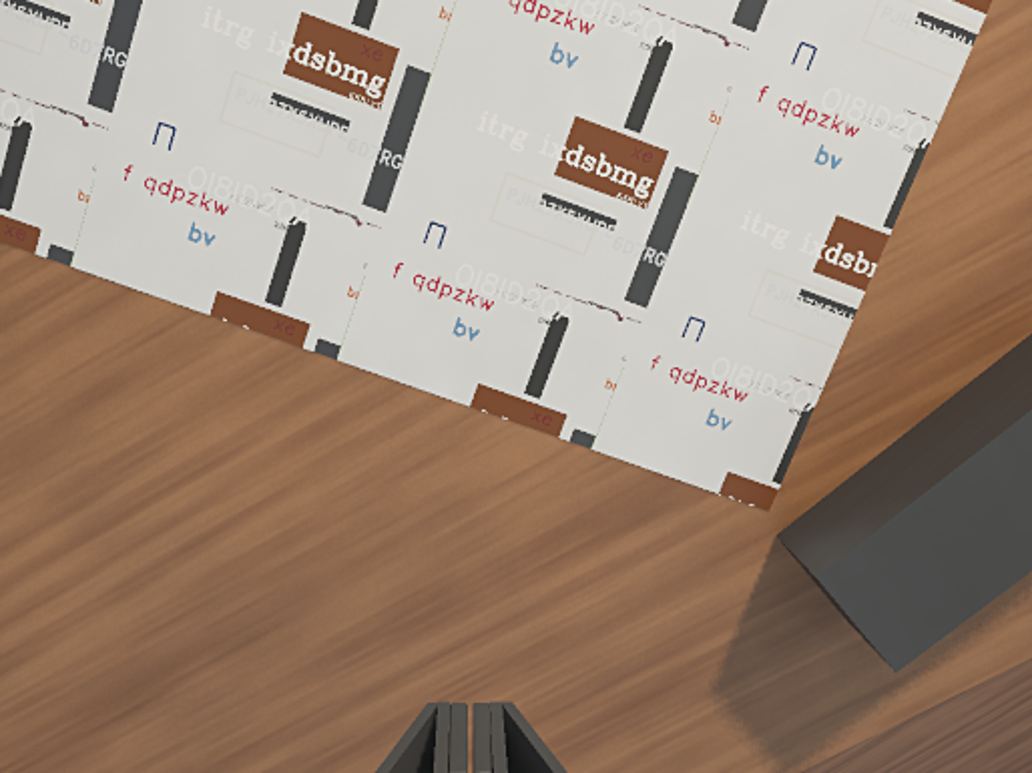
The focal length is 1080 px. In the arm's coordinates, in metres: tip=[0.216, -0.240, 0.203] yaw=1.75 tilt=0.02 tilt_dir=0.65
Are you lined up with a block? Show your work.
Block: at (930, 519)
Spot straight below the gripper: (464, 520)
Offset right in the image ≈ 0.097 m
Offset up in the image ≈ 0.008 m
Image right, in the arm's axes = (cos(yaw), sin(yaw)) = (cos(1.75), sin(1.75)) = (-0.178, 0.984)
Image up, in the arm's axes = (-sin(yaw), cos(yaw)) = (-0.984, -0.178)
Move = offset right · image right + offset up · image up = 0.097 · (-0.178, 0.984) + 0.008 · (-0.984, -0.178) = (-0.025, 0.094) m
Target = tip + move = (0.216, -0.240) + (-0.025, 0.094) = (0.191, -0.146) m
Distance to move = √((-0.025)² + 0.094²) = 0.097 m
Lined up (within 0.02 m)? 0.097 ≥ 0.02, so no
